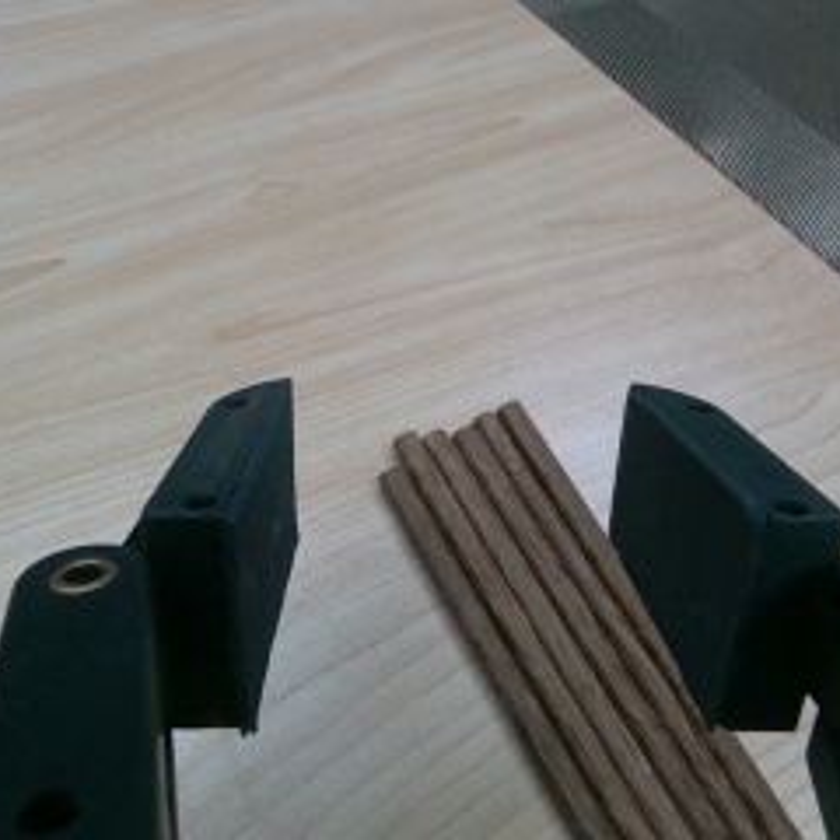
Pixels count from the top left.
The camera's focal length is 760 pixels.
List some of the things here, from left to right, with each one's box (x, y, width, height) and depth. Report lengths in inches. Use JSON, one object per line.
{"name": "brown wooden stick", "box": [382, 466, 238, 374], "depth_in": 6.2}
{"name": "brown wooden stick", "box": [455, 424, 277, 412], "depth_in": 7.0}
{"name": "brown wooden stick", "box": [476, 413, 280, 427], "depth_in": 6.1}

